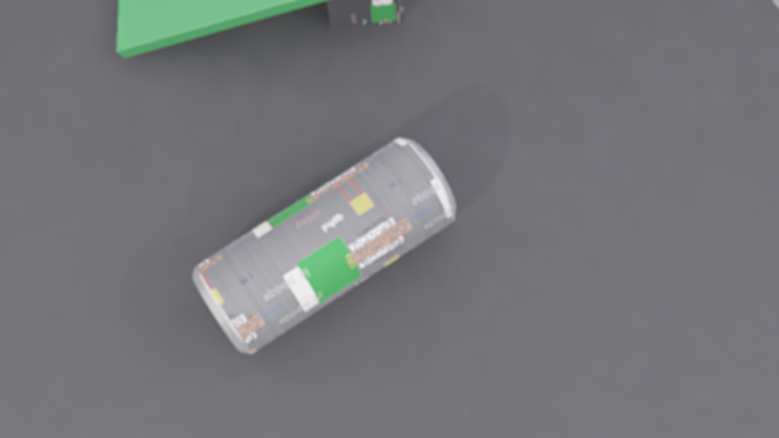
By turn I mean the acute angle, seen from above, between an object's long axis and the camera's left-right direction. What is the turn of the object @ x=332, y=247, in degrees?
34
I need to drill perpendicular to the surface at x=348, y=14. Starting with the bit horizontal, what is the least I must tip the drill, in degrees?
0
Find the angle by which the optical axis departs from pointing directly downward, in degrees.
21
